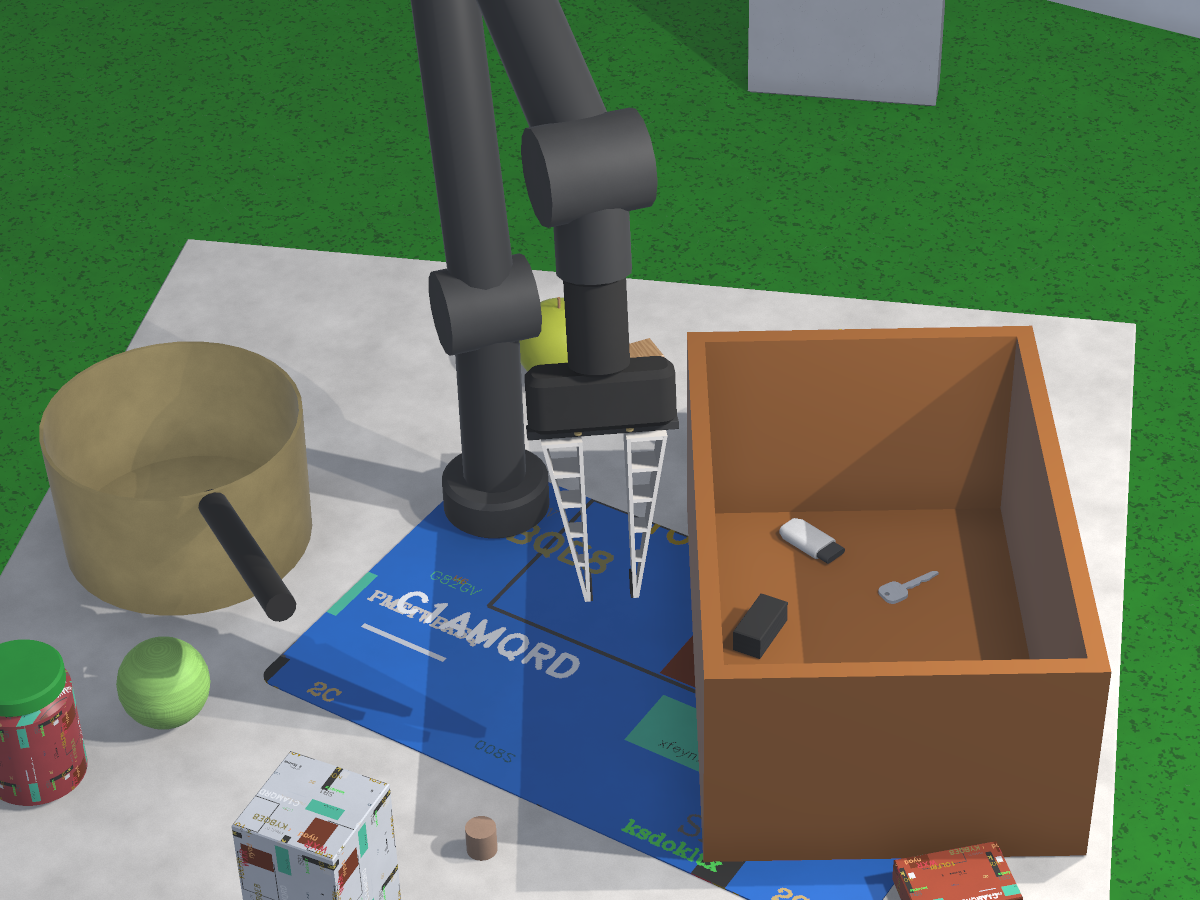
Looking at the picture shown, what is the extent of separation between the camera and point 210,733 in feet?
6.181

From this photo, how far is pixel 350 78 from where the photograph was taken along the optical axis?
418.1 cm

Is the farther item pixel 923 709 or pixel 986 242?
pixel 986 242

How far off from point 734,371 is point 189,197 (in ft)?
6.869

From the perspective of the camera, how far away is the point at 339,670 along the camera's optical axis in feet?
6.336

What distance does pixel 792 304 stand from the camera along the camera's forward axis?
229.0 centimetres

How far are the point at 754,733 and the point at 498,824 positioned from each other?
0.216 m

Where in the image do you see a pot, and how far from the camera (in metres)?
[179, 449], 2.126 metres

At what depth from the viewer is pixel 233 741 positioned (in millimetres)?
1877

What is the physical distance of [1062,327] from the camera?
225.4 centimetres

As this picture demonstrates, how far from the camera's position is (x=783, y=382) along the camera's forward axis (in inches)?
77.97

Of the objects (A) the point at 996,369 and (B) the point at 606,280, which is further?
(A) the point at 996,369

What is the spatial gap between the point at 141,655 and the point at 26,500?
155.8 centimetres

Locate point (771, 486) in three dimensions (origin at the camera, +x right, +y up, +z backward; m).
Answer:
(0.134, -0.029, -2.043)

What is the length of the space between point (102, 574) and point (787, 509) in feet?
1.749

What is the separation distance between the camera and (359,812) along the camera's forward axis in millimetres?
1540

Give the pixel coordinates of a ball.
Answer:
(163,682)

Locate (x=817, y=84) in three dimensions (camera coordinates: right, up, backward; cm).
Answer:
(34.1, 57.2, -408.6)

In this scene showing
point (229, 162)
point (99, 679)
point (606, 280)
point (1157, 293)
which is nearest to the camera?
point (606, 280)
